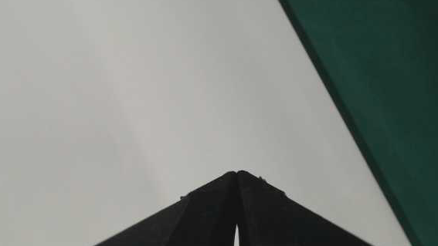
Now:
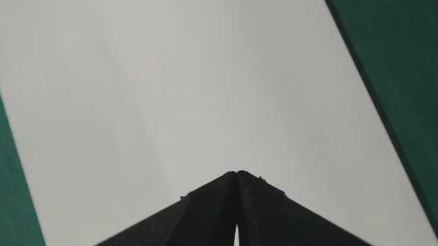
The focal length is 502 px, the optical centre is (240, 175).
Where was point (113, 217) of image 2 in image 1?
[60, 223]
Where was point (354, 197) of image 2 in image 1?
[308, 181]
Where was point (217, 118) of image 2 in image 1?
[161, 110]
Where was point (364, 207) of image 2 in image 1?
[319, 190]
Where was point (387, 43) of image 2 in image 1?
[333, 17]
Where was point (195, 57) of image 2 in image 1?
[133, 47]
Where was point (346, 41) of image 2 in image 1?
[290, 18]
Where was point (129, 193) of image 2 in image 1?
[75, 197]
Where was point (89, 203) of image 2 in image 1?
[34, 212]
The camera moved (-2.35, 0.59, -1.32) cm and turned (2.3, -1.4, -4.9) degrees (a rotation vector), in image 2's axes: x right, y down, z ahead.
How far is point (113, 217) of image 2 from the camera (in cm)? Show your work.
Match in image 1: (60, 223)
Lens distortion: small
Without the rotation = (60, 223) rotated by (-2.3, 1.4, 4.9) degrees = (69, 228)
Shift in x = 69 - 113 = -44 px
Pixels from centre = 69 - 240 = -171 px
Depth = (focal length * move right - pixels from centre * move ahead) / shift = (502 * (-2.35) - (-171) * (-1.32)) / (-44) = (-1179.7 - 225.72) / (-44) = -1405.42 / (-44) = 31.9 cm
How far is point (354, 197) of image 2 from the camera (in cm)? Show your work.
Match in image 1: (308, 181)
Lens distortion: small
Without the rotation = (308, 181) rotated by (-2.3, 1.4, 4.9) degrees = (319, 208)
Shift in x = 319 - 354 = -35 px
Pixels from centre = 319 - 240 = 79 px
Depth = (focal length * move right - pixels from centre * move ahead) / shift = (502 * (-2.35) - 79 * (-1.32)) / (-35) = (-1179.7 - (-104.28)) / (-35) = -1075.42 / (-35) = 30.7 cm
